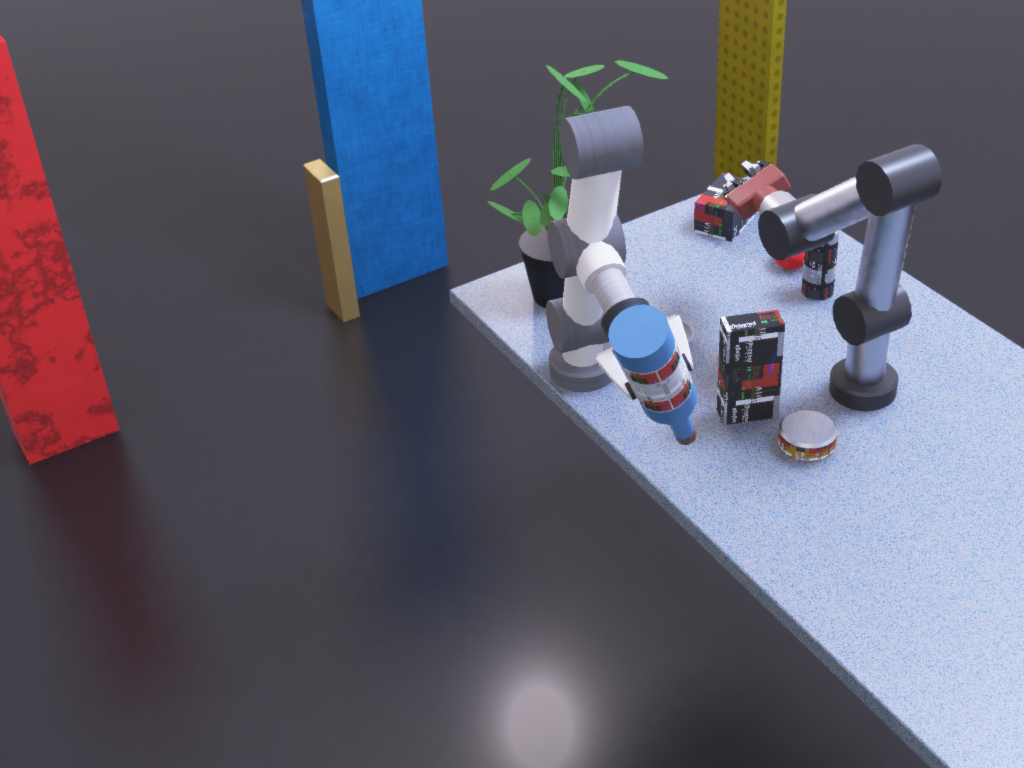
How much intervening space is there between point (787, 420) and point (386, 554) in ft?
3.911

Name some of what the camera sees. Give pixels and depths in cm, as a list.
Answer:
- box (750, 366): 212.7 cm
- can (820, 271): 238.6 cm

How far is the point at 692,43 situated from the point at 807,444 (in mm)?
3088

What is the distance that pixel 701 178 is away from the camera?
13.824ft

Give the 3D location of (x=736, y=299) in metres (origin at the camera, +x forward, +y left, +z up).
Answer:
(2.445, -0.378, 0.142)

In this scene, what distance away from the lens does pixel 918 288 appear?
244.0cm

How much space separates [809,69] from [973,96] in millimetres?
527

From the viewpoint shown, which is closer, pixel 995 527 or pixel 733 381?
pixel 995 527

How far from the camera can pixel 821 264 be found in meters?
2.378

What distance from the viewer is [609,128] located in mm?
1902

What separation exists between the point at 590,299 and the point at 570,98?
2615 millimetres

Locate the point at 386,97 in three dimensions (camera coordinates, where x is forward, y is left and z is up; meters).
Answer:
(3.548, 0.307, 0.700)

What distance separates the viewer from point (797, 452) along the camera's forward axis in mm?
2104

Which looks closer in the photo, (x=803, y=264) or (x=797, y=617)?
(x=797, y=617)

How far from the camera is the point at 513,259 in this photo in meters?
3.935

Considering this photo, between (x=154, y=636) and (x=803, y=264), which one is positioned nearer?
(x=803, y=264)

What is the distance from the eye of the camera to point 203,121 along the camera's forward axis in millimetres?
4673

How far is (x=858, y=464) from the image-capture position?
210.5cm
